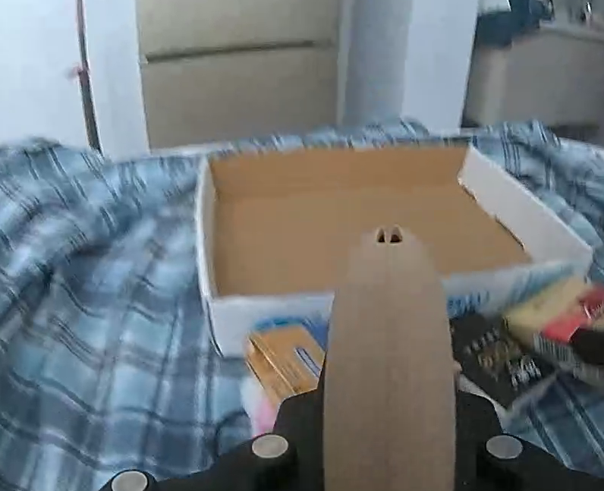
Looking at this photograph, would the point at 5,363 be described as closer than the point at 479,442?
No

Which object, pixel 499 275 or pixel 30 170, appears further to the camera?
pixel 30 170

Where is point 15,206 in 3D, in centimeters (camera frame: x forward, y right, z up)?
(34.2, -24.6, 3.0)

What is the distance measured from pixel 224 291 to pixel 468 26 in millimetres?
1356

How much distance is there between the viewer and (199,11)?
100.1 centimetres

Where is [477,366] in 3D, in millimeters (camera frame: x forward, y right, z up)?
(211, 84, -60)

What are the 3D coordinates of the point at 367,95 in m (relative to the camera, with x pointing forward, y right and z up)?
(1.617, 0.227, 0.541)

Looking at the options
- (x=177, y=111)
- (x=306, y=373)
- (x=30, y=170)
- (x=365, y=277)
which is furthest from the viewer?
(x=177, y=111)

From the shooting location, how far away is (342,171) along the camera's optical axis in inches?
15.45

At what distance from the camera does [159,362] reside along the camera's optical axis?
24.4cm

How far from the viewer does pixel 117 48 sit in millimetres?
1411

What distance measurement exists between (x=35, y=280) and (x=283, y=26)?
995 mm

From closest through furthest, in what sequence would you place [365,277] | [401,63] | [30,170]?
[365,277]
[30,170]
[401,63]

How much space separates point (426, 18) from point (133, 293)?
1.282m

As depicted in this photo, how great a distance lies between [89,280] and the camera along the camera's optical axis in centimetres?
30.9

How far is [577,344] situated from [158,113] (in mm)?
1126

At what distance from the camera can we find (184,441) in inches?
7.95

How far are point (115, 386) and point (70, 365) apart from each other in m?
0.030

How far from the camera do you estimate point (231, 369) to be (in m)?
0.236

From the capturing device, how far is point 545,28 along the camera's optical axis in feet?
4.308

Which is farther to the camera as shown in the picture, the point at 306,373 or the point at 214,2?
the point at 214,2

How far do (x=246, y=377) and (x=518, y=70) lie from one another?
60.67 inches

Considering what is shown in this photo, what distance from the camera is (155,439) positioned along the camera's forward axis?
0.200 meters
